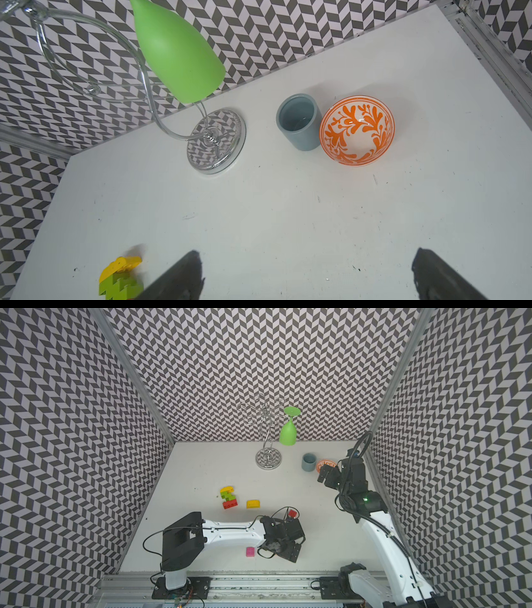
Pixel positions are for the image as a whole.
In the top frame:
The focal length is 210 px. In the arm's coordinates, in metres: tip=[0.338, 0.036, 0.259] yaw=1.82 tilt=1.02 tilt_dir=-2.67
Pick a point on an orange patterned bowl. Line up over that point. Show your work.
Orange patterned bowl: at (356, 130)
Where the gripper would land: (355, 263)
Offset right in the picture ≈ 0.028 m
Offset up in the picture ≈ 0.178 m
Picture right, in the arm's axes = (cos(yaw), sin(yaw)) = (cos(1.82), sin(1.82)) = (-0.247, 0.969)
Picture up, in the arm's axes = (-sin(yaw), cos(yaw)) = (-0.969, -0.247)
Move = offset right × picture right + offset up × picture up = 0.028 × (-0.247, 0.969) + 0.178 × (-0.969, -0.247) = (-0.179, -0.017) m
New position = tip + move = (0.338, 0.036) + (-0.179, -0.017) = (0.159, 0.019) m
Length of the move = √((-0.179)² + (-0.017)²) = 0.180 m
Lined up before moving (within 0.02 m)? 0.180 ≥ 0.02, so no
